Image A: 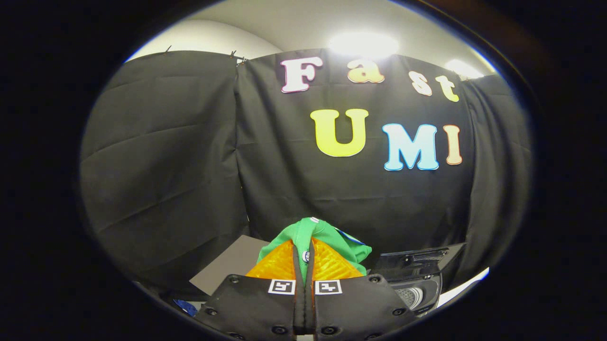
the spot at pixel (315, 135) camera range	0.865 metres
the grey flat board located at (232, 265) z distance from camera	0.340 metres
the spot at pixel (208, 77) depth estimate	0.593 metres
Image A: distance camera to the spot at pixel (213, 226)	0.765 metres
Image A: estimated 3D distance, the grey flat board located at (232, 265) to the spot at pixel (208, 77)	1.087 metres
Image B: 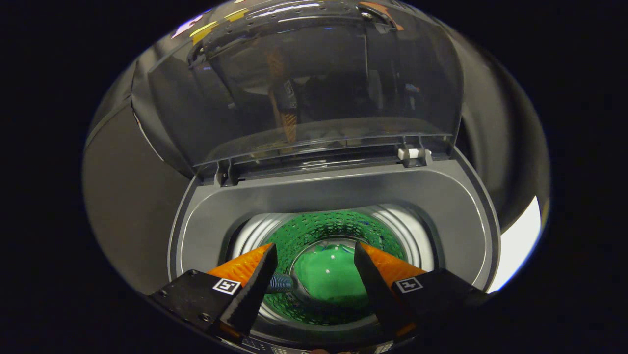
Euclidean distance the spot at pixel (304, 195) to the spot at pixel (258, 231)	0.122 metres
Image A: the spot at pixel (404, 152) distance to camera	0.776 metres
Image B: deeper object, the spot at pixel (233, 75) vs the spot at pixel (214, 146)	The spot at pixel (214, 146)
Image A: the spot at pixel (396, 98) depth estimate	0.711 metres
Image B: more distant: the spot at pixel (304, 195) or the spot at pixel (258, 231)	The spot at pixel (258, 231)
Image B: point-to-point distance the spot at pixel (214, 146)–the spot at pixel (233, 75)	0.106 metres
